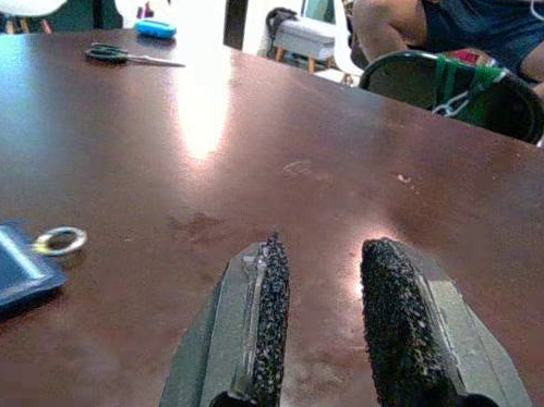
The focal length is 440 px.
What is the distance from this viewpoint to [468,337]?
2.86 inches

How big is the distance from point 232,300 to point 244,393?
20 mm

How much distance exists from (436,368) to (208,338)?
0.04 m

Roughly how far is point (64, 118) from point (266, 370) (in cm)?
41.1

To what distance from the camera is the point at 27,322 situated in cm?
20.8

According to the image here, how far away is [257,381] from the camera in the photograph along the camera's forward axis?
0.07 metres

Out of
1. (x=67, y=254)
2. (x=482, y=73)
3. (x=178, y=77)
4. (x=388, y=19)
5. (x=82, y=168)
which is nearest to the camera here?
(x=67, y=254)

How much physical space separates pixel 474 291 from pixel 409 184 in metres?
0.15

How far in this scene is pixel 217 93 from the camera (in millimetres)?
569

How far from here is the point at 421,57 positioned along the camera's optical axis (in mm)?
964

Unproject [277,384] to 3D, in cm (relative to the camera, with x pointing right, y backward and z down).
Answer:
(0.1, -7.7, 3.1)

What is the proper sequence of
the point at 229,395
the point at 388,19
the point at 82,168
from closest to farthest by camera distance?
the point at 229,395 < the point at 82,168 < the point at 388,19

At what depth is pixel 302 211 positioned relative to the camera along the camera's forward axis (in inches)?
13.42

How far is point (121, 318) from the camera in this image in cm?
21.8

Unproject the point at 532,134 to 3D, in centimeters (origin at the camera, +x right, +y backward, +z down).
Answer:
(57.3, -96.3, -15.2)

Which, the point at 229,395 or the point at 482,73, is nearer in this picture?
the point at 229,395

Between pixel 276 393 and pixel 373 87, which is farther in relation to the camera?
pixel 373 87

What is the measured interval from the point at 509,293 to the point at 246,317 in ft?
0.89

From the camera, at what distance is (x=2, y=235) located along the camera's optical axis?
24.7 cm

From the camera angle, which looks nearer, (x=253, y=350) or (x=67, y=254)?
(x=253, y=350)

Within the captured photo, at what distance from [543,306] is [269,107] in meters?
0.38

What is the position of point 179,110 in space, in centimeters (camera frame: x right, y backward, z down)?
(-10.1, -48.9, -10.1)

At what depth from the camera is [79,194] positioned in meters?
0.31
